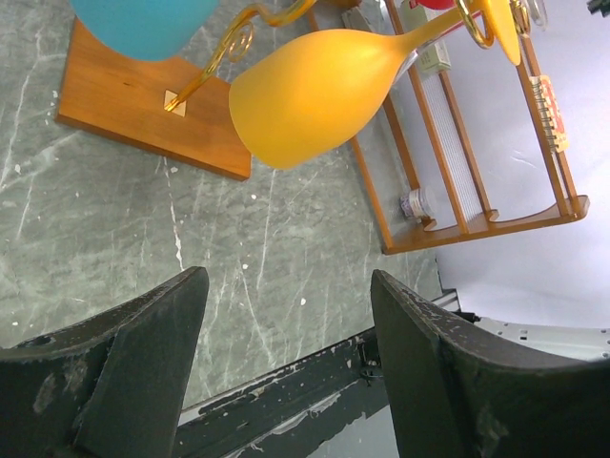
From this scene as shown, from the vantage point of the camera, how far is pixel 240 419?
16.45 inches

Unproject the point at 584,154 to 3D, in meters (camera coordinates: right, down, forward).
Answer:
(0.517, -0.143, 0.679)

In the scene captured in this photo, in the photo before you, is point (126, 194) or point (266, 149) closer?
point (266, 149)

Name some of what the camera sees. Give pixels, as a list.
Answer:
- blue glass (144, 23)
- yellow glass (315, 95)

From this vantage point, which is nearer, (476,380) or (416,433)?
(476,380)

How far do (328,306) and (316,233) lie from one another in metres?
0.111

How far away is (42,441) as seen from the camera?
59 millimetres

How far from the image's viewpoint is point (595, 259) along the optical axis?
68.1 centimetres

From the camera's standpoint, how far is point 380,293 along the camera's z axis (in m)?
0.132

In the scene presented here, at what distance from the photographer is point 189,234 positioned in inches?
16.46

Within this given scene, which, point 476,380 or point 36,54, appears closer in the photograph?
point 476,380

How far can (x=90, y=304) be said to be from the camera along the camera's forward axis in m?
0.335

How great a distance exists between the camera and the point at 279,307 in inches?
19.30

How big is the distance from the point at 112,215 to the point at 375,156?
1.667 ft

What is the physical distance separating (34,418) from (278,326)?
17.24 inches

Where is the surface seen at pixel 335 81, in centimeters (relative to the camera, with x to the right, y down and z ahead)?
(1.8, -8.9, 22.0)

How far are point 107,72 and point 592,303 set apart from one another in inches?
33.63

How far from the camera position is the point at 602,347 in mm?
465
